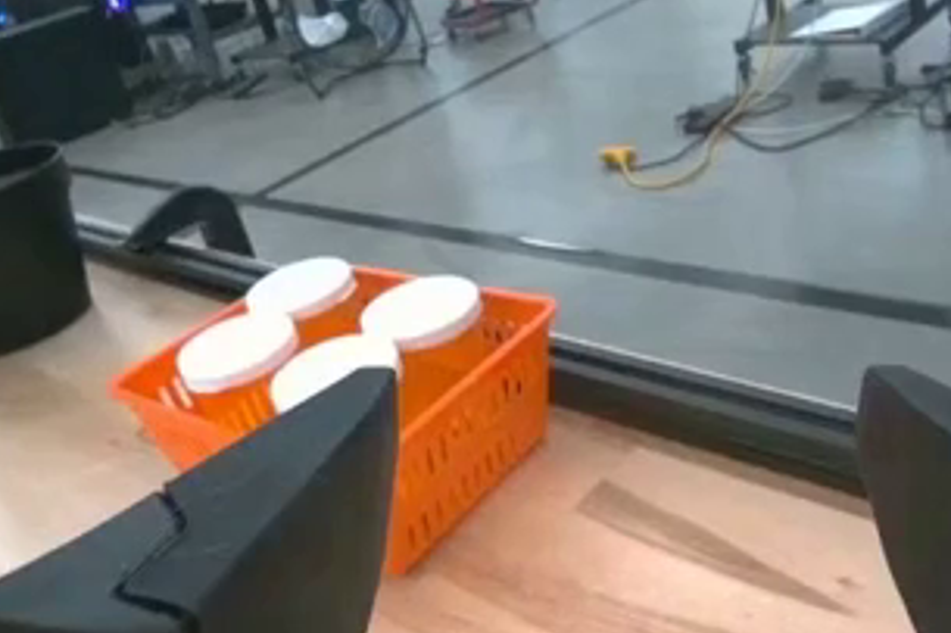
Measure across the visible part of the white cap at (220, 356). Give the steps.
Actual span ≈ 4.7 cm
Endpoints: (177, 371), (296, 332)
Span in pixels = √((296 - 177)² + (371 - 332)²) = 125 px
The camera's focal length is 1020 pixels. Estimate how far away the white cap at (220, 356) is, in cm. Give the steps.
Distance = focal length × actual span / span in pixels = 1020 × 4.7 / 125 = 38.4 cm
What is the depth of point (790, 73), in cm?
330.3
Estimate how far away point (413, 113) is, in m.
3.869
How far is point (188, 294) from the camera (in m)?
0.619
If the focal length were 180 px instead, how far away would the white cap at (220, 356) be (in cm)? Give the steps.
Distance = focal length × actual span / span in pixels = 180 × 4.7 / 125 = 6.8 cm
